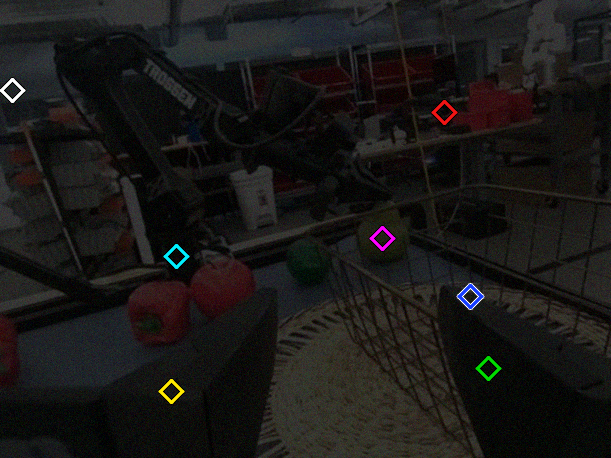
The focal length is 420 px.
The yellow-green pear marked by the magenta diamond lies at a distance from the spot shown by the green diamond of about 523 millimeters.
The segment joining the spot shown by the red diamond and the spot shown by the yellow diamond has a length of 3299 millimeters.
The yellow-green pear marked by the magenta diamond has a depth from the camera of 596 millimeters.
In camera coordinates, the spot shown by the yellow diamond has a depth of 57 millimeters.
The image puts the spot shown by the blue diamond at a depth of 94 millimeters.
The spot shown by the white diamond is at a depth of 4606 millimeters.
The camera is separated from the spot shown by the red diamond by 3057 millimeters.
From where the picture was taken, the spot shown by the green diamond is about 79 millimeters away.
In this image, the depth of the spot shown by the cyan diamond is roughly 660 millimeters.
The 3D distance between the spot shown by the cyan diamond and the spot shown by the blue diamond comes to 615 millimeters.
